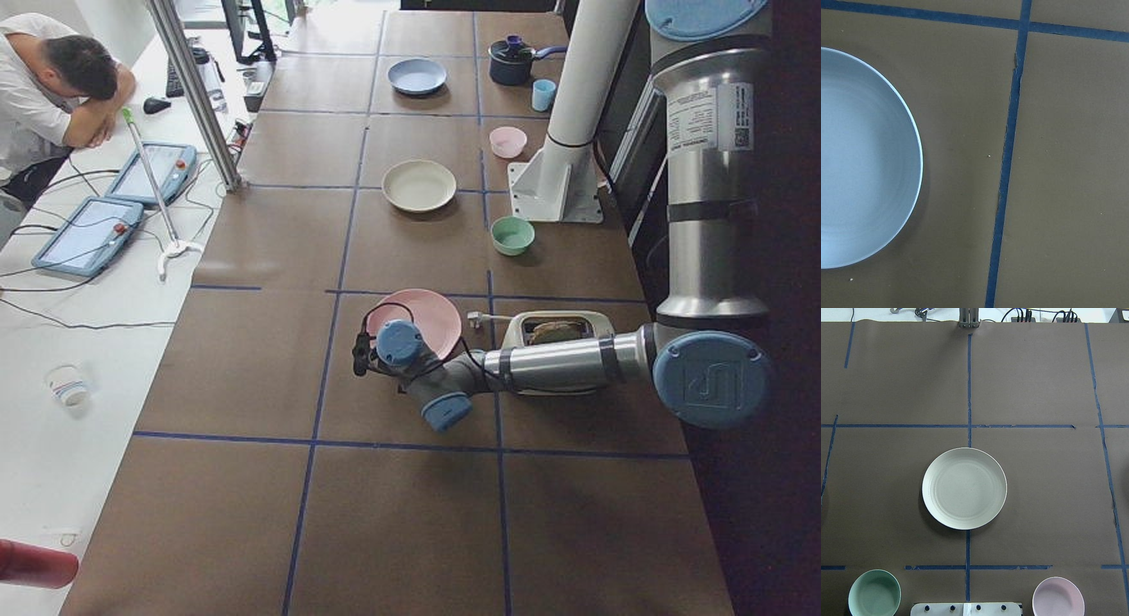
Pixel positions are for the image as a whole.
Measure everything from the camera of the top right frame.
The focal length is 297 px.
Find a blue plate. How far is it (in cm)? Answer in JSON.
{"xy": [853, 160], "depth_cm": 32.2}
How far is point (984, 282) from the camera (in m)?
0.336
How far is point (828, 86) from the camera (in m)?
0.312
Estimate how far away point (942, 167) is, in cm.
32.5
